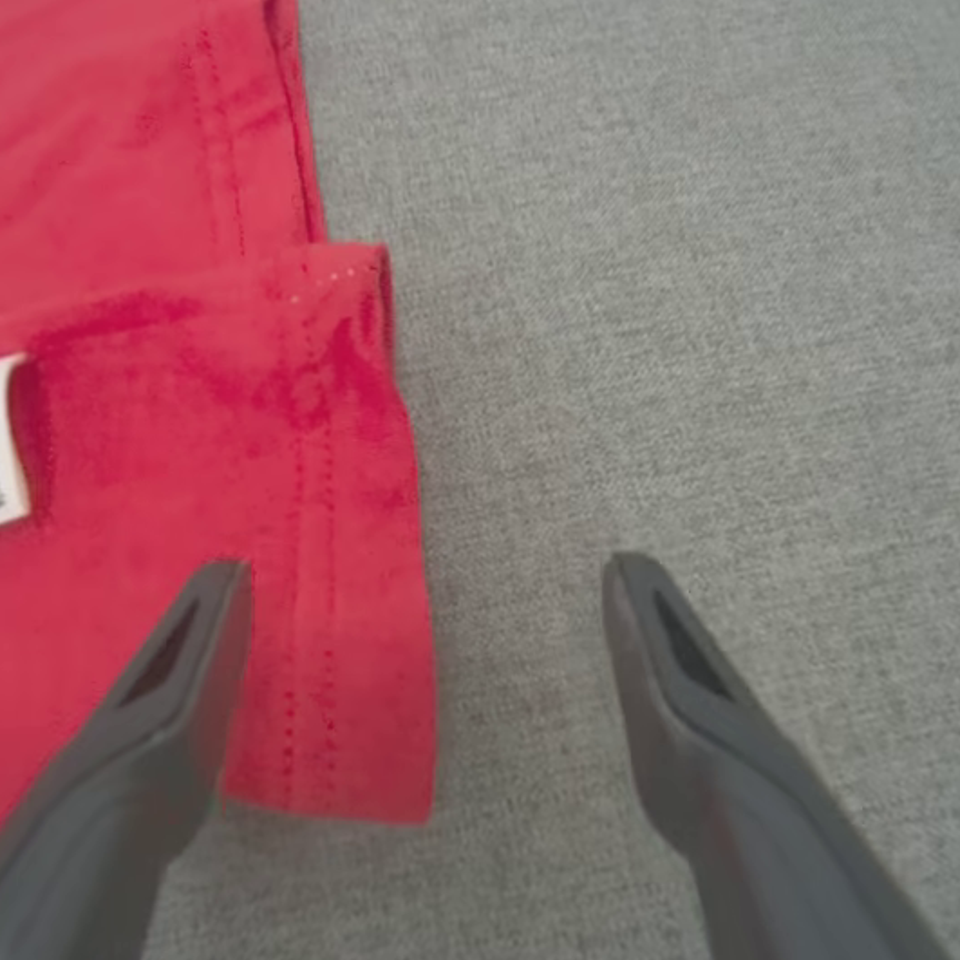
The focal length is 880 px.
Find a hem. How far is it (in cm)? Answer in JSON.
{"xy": [313, 440], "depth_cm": 14.1}
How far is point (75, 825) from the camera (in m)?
0.072
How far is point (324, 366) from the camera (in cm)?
14.2
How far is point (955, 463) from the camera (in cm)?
13.4
